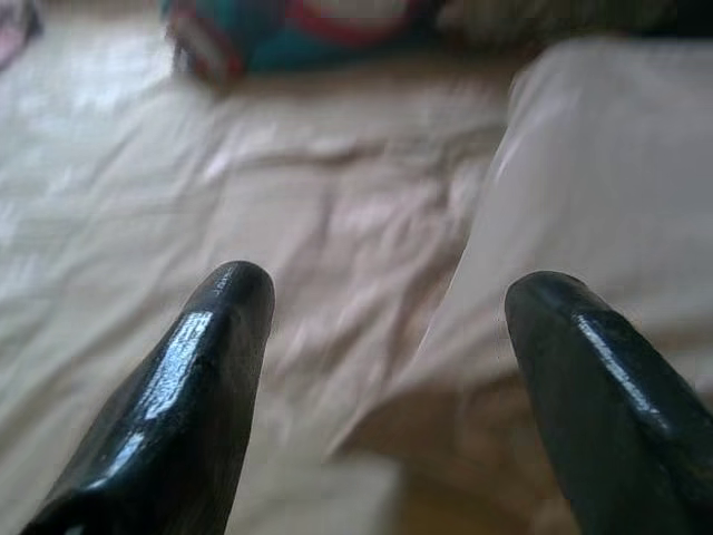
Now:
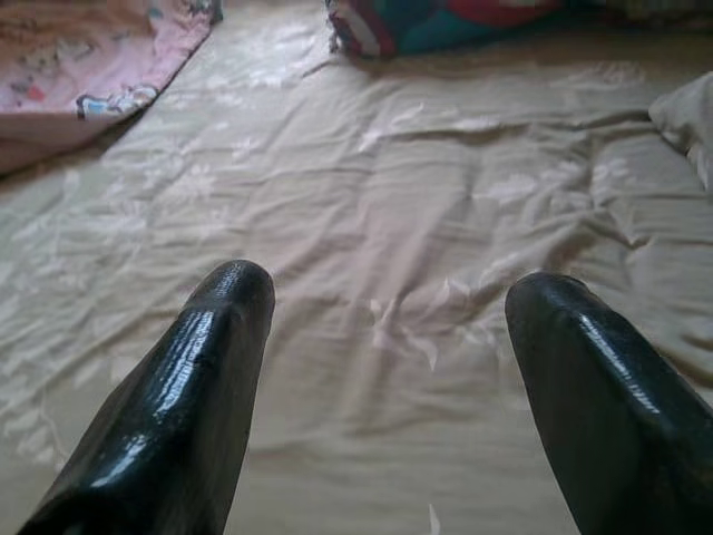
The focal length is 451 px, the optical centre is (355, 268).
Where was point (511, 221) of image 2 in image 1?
[371, 249]
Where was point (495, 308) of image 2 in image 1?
[356, 352]
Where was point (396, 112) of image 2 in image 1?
[246, 133]
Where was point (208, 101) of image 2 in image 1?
[20, 125]
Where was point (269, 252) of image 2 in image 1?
[88, 310]
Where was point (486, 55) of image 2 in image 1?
[340, 73]
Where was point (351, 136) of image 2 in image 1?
[196, 162]
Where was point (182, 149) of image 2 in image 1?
out of view
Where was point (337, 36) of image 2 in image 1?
[179, 52]
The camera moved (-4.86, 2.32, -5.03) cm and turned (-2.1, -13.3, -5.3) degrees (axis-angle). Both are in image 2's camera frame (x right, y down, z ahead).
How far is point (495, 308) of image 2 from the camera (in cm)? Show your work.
Match in image 1: (356, 352)
Lens distortion: small
Without the rotation = (356, 352) rotated by (2.1, 13.3, 5.3) degrees = (455, 342)
Shift in x = 455 - 495 = -40 px
Pixels from centre = 455 - 355 = 100 px
Depth = (focal length × move right - pixels from centre × move ahead) / shift = (451 × (-4.86) - 100 × (-5.03)) / (-40) = (-2191.86 - (-503)) / (-40) = -1688.86 / (-40) = 42.2 cm
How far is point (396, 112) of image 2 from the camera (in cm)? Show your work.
Match in image 1: (246, 133)
Lens distortion: small
Without the rotation = (246, 133) rotated by (2.1, 13.3, 5.3) degrees = (365, 114)
Shift in x = 365 - 396 = -31 px
Pixels from centre = 365 - 355 = 10 px
Depth = (focal length × move right - pixels from centre × move ahead) / shift = (451 × (-4.86) - 10 × (-5.03)) / (-31) = (-2191.86 - (-50.3)) / (-31) = -2141.56 / (-31) = 69.1 cm
